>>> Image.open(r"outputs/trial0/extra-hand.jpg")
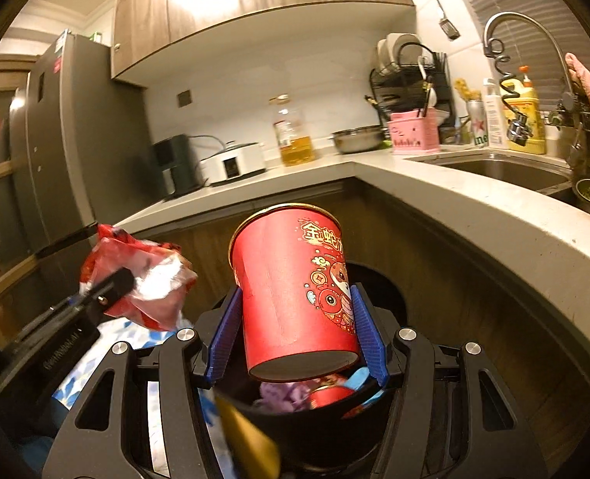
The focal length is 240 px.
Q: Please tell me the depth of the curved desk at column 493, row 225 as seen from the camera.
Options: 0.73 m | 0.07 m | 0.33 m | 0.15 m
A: 0.15 m
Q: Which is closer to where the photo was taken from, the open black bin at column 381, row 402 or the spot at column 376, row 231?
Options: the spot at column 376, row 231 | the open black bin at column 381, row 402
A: the open black bin at column 381, row 402
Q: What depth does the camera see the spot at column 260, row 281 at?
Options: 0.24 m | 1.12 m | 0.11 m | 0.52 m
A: 0.11 m
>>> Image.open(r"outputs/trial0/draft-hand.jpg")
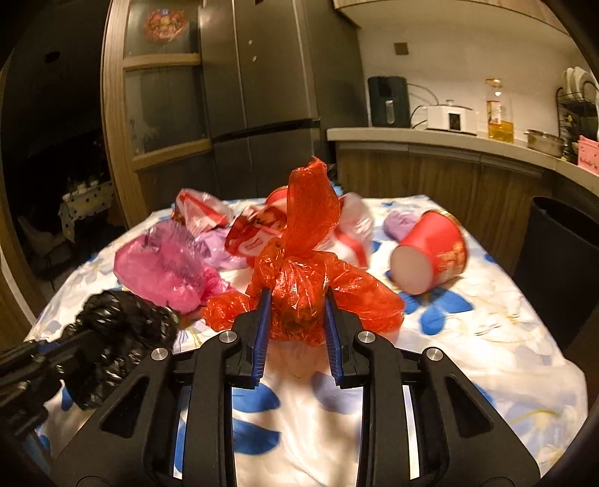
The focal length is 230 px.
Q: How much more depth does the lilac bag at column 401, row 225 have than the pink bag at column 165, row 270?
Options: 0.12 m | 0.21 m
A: 0.12 m
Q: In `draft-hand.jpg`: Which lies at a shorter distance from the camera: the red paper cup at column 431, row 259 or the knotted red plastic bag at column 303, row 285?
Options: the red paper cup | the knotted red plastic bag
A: the knotted red plastic bag
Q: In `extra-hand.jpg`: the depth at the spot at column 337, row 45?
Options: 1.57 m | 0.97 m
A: 0.97 m
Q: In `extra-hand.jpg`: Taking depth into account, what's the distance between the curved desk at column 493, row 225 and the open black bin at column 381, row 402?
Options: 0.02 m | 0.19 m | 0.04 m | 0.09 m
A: 0.19 m
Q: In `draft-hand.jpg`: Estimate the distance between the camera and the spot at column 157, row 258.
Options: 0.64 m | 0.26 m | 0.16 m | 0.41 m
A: 0.16 m
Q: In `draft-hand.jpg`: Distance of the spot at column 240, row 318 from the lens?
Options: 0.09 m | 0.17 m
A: 0.09 m
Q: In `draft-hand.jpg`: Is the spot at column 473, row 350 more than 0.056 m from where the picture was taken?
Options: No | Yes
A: Yes
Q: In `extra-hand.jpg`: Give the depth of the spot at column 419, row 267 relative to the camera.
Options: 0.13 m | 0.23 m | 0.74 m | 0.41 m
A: 0.41 m
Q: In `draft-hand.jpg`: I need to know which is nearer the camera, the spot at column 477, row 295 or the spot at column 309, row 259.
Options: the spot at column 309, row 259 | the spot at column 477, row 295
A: the spot at column 309, row 259
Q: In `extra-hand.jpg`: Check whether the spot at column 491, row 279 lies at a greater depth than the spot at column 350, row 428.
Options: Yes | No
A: Yes
